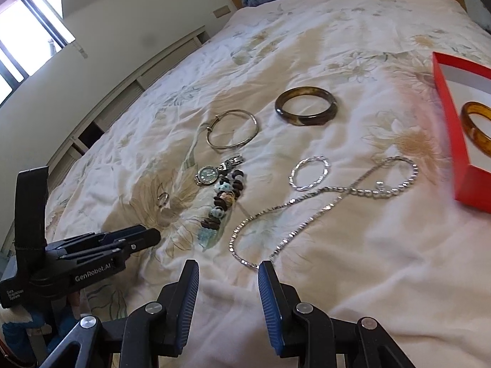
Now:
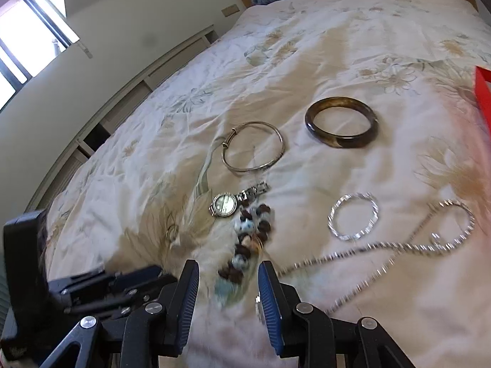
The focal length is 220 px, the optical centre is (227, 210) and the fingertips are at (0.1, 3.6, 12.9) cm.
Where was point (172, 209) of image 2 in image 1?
[163, 181]
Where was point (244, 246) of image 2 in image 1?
[221, 198]
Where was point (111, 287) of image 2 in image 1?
[101, 241]
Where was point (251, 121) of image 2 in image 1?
[231, 110]
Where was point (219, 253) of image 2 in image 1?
[201, 209]
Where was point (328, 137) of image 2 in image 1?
[292, 117]
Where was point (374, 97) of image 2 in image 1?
[337, 85]
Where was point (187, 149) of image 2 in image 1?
[177, 134]
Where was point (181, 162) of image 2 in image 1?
[171, 143]
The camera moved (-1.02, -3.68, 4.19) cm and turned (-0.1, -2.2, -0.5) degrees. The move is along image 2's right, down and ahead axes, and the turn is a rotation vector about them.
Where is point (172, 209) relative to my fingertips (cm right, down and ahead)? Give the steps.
Match in image 1: (163, 181)
Lens distortion: small
With the camera's turn undone = (163, 181) rotated by (0.1, 2.2, 0.5) degrees = (172, 180)
Parallax in y = 180 - 209 = -29 px
Pixels from centre = 180 - 210 = -30 px
Depth = (focal length * move down - pixels from centre * move ahead) / parallax = (220 * (-3.68) - (-30) * 4.19) / (-29) = (-809.6 - (-125.7)) / (-29) = -683.9 / (-29) = 23.6 cm
Right of the camera = (x - centre x) * depth / focal length = (172 - 227) * 23.6 / 220 = -5.9 cm
Down from the camera = (y - centre y) * depth / focal length = (209 - 210) * 23.6 / 220 = -0.1 cm
Offset = (right, down, depth) - fingertips = (-5.9, -0.1, 23.6) - (0.1, 3.6, 12.9) = (-6.0, -3.7, 10.7) cm
Between the fingers? no
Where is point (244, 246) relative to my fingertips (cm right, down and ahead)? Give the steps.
Match in image 1: (221, 198)
Lens distortion: small
With the camera's turn undone = (221, 198) rotated by (0.1, 2.2, 0.5) degrees = (230, 198)
Parallax in y = 198 - 246 = -48 px
Pixels from centre = 198 - 210 = -12 px
Depth = (focal length * move down - pixels from centre * move ahead) / parallax = (220 * (-3.68) - (-12) * 4.19) / (-48) = (-809.6 - (-50.28)) / (-48) = -759.32 / (-48) = 15.8 cm
Right of the camera = (x - centre x) * depth / focal length = (244 - 227) * 15.8 / 220 = 1.2 cm
Down from the camera = (y - centre y) * depth / focal length = (246 - 210) * 15.8 / 220 = 2.6 cm
Offset = (right, down, depth) - fingertips = (1.2, 2.6, 15.8) - (0.1, 3.6, 12.9) = (1.1, -1.0, 2.9) cm
Between the fingers? no
